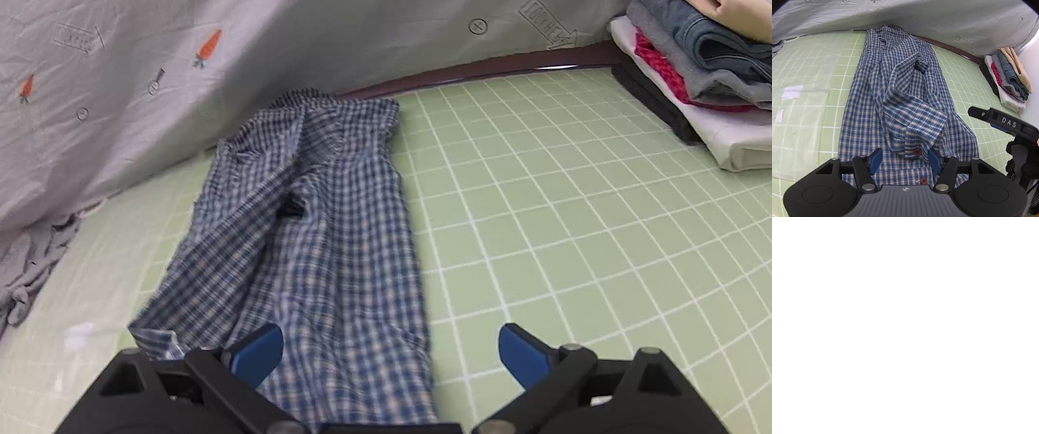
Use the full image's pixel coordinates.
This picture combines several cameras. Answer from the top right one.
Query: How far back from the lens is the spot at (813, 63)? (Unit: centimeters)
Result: 25.6cm.
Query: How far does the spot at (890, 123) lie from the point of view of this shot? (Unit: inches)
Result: 7.9in.
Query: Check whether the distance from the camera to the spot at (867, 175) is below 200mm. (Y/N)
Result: Y.
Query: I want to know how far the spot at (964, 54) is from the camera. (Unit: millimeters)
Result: 601mm.
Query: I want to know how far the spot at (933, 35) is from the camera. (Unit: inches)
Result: 19.6in.
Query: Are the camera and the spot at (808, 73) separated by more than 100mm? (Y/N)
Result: Y.
